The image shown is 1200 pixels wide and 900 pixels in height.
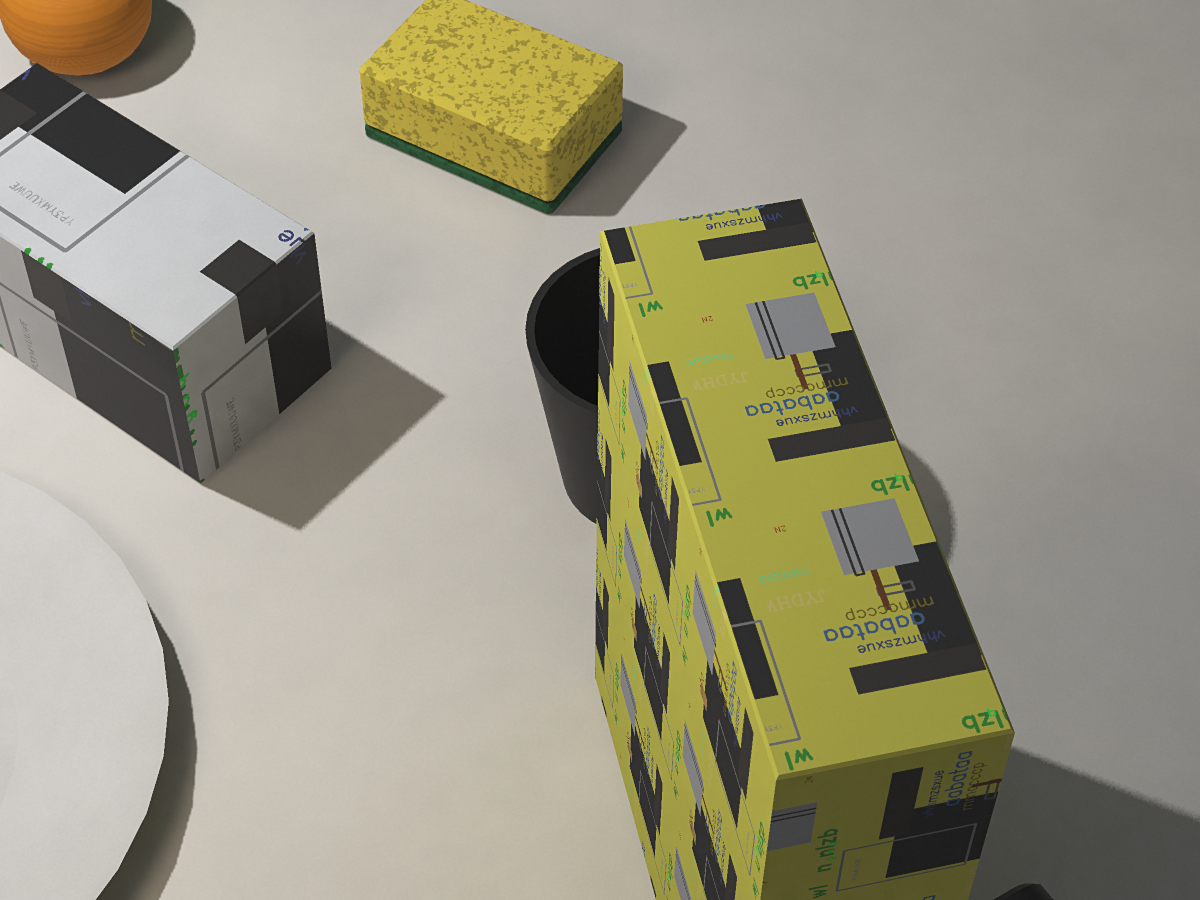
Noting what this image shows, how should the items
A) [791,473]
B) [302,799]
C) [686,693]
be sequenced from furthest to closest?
1. [302,799]
2. [686,693]
3. [791,473]

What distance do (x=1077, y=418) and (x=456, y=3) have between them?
0.978ft

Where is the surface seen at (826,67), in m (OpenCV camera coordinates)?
(0.094, -0.159, 0.966)

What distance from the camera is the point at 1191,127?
94.6cm

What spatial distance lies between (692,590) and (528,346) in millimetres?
215

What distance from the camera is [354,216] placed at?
911 millimetres

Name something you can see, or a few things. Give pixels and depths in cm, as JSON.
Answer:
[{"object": "sponge", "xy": [493, 101], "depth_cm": 89.8}]

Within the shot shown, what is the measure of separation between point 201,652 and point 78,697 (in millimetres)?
45

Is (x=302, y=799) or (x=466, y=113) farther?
(x=466, y=113)

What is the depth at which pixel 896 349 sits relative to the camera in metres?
0.870

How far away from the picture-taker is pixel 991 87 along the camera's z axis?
0.960 m

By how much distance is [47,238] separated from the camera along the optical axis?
2.626 feet

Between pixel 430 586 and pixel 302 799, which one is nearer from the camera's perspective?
pixel 302 799

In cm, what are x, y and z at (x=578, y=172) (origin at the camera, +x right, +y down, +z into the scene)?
(-0.8, -11.0, 91.9)

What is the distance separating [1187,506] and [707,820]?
295 millimetres

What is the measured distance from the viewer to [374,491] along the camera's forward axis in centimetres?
82.6

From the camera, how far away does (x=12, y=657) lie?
2.542 feet

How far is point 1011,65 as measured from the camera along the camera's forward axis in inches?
38.11
